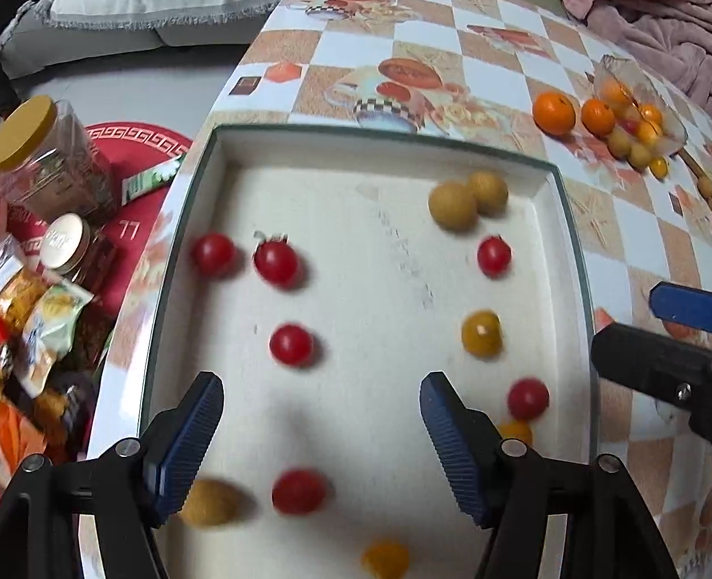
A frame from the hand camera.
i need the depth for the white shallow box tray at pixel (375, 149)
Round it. 19cm
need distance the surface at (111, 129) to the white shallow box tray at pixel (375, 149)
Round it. 53cm
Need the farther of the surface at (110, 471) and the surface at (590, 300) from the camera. the surface at (590, 300)
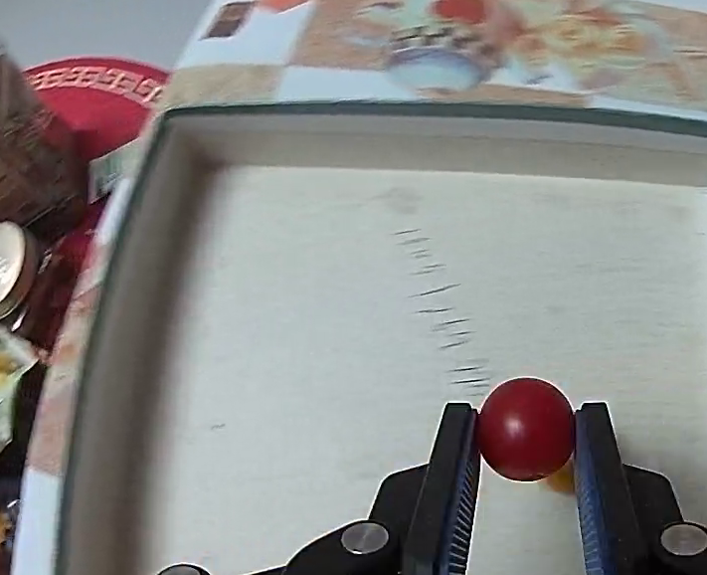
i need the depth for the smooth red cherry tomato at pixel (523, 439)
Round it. 11cm
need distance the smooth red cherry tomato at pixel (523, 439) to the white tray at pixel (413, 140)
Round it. 13cm
